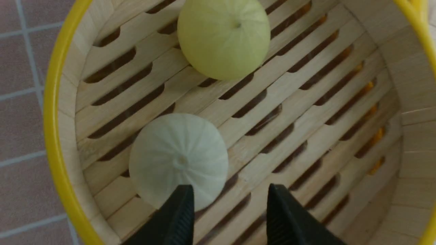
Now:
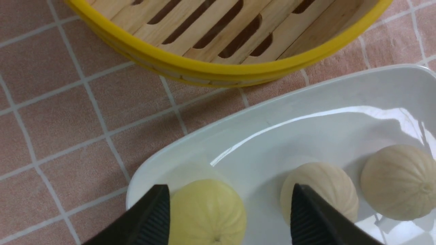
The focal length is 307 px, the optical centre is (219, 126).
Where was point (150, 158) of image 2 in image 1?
out of view
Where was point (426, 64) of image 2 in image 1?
out of view
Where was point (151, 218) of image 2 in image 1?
on the gripper
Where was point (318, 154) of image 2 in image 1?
out of view
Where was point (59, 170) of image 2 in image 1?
out of view
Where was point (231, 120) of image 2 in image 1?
out of view
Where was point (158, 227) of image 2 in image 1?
on the gripper
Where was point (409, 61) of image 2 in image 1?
out of view
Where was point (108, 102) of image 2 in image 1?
out of view
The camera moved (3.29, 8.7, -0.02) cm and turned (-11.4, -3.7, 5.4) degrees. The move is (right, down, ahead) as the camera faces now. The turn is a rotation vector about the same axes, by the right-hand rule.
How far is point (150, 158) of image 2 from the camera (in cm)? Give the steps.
Match in image 1: out of view, so can't triangulate
Depth: about 19.6 cm
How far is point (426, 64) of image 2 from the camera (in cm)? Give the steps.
Match in image 1: out of view, so can't triangulate
Depth: about 24.6 cm
